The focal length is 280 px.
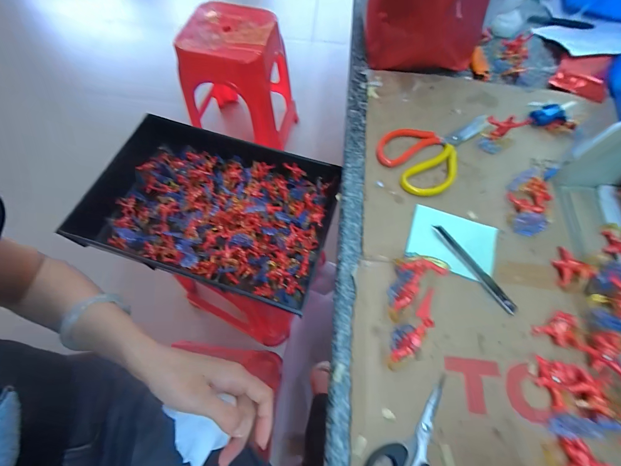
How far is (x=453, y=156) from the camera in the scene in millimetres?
387

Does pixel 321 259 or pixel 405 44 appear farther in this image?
pixel 321 259

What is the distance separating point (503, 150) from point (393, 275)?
0.888 ft

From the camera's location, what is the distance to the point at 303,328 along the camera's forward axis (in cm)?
100.8

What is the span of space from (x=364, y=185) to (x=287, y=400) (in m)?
0.87

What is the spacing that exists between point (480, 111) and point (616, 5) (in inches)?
16.66

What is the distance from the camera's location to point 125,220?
615 millimetres

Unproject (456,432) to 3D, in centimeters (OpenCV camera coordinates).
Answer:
(14.0, 19.1, 27.0)

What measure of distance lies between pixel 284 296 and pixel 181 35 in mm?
1029

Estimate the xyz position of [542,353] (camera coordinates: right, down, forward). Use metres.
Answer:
(0.247, 0.128, 0.300)

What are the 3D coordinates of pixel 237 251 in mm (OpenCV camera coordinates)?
(-137, 35, 529)

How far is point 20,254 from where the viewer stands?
0.31 m

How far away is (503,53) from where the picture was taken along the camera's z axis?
19.48 inches

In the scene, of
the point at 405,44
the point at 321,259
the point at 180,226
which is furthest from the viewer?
the point at 321,259

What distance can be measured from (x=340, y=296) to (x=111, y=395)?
0.28 meters

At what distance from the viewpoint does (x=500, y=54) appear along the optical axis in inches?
19.66

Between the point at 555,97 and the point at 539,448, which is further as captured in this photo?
the point at 555,97

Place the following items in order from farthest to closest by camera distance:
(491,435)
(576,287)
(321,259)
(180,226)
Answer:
(321,259) > (180,226) > (576,287) > (491,435)

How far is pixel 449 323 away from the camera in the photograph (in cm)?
30.5

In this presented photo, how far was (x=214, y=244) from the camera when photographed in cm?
57.0

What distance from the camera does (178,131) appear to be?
2.209ft

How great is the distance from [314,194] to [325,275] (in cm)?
50.2

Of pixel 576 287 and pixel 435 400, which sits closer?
pixel 435 400
